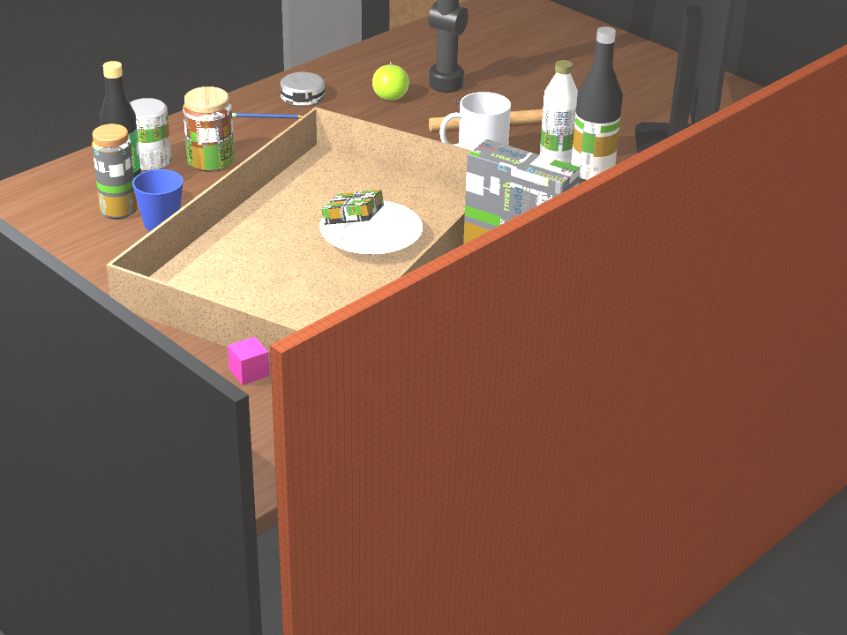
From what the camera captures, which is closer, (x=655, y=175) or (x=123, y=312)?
(x=123, y=312)

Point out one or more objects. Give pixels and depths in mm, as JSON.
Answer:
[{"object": "can", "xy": [302, 89], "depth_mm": 2848}, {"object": "bottle", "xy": [559, 115], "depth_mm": 2641}]

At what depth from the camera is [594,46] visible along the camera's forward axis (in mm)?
3116

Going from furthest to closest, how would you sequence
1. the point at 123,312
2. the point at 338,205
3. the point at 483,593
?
the point at 338,205, the point at 483,593, the point at 123,312

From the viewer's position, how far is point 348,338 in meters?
1.735

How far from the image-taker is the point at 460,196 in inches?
102.36

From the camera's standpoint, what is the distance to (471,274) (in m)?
1.856

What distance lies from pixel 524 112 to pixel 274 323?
86.5 cm

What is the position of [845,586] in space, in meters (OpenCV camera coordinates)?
(0.826, 0.526, 2.940)

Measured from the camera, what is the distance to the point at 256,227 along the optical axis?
250.1 cm

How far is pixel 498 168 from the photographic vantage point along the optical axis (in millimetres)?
2284

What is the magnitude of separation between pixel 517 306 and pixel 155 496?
560mm

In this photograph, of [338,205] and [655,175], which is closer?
[655,175]

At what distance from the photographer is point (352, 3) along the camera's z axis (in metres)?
4.706

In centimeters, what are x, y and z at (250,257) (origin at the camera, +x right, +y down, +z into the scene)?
(-28.0, -9.8, 242.8)

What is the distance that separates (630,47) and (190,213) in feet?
3.712

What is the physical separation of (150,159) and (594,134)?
774 mm

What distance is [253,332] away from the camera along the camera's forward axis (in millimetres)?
2188
